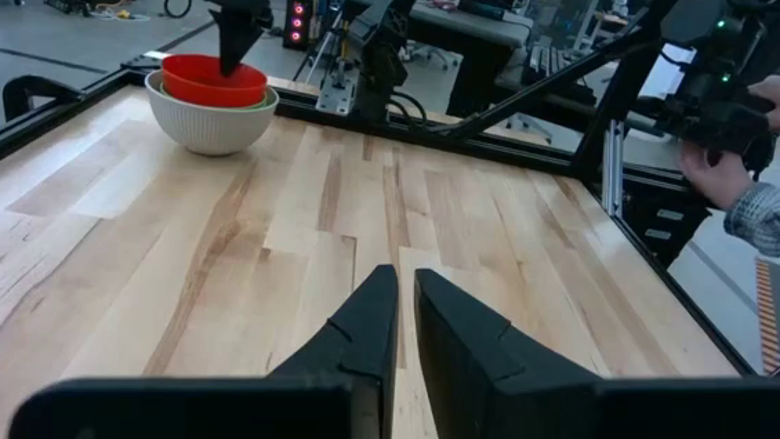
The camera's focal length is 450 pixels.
the pale white bowl at (216, 131) left/right of gripper - left
the red bowl at (231, 93) L/R of the fingertips - left
the pale white bowl at (216, 131) ahead of fingertips along the approach axis - 38.7 cm
